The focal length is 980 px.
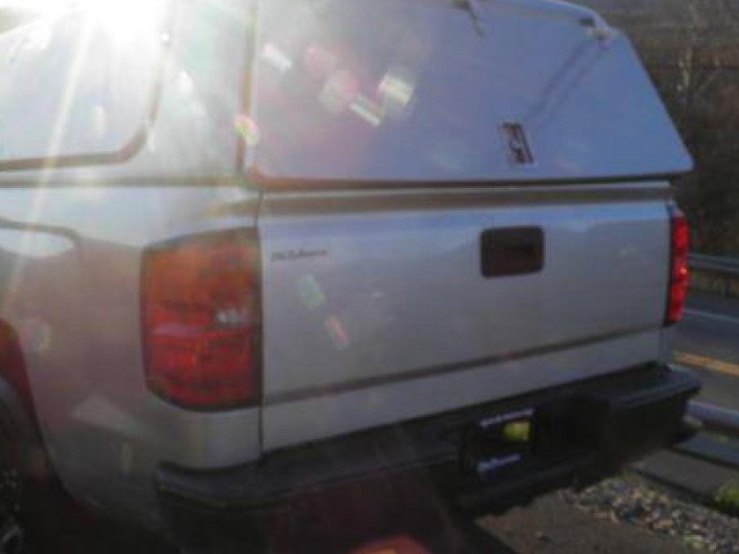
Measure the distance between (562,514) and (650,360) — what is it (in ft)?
3.49

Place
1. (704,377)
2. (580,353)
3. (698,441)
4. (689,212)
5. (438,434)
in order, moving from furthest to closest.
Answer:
(689,212)
(704,377)
(698,441)
(580,353)
(438,434)

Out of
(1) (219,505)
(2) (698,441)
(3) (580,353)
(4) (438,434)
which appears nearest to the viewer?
(1) (219,505)

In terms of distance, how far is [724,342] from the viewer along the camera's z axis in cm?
1192

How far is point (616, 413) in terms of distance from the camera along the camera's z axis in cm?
342

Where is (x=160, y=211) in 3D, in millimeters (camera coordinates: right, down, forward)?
(-565, -178, 2629)

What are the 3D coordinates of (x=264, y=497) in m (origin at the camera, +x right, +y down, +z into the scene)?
(-0.27, 0.58, 2.55)

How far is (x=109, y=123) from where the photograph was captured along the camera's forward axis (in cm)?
294

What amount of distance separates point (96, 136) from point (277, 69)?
65 centimetres

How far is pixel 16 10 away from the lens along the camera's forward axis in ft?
133

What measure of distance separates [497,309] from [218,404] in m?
1.00

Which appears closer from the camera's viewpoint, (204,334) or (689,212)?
(204,334)

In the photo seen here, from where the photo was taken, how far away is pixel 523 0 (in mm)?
3575

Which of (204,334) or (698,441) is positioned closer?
(204,334)

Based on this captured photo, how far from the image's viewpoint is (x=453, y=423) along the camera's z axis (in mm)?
3059

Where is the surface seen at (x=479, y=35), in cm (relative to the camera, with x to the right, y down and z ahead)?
(36, -80, 331)

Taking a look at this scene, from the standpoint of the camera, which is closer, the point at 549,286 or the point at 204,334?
the point at 204,334

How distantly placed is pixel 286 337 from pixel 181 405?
0.33 metres

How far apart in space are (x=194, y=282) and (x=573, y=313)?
1.44 metres

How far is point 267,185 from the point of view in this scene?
8.56ft

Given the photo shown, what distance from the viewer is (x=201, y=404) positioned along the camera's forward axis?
8.46 feet

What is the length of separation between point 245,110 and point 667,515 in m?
3.04

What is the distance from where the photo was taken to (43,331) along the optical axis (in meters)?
3.00
